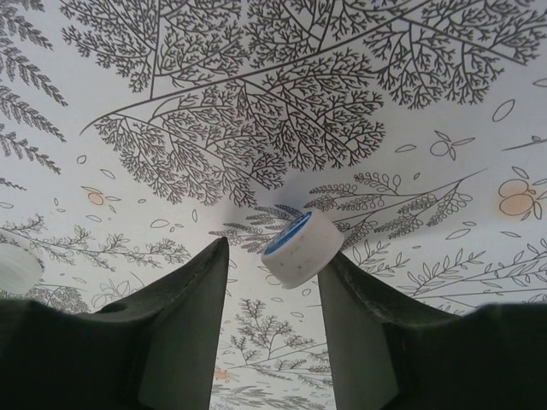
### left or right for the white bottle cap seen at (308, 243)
right

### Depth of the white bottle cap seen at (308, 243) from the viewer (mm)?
116

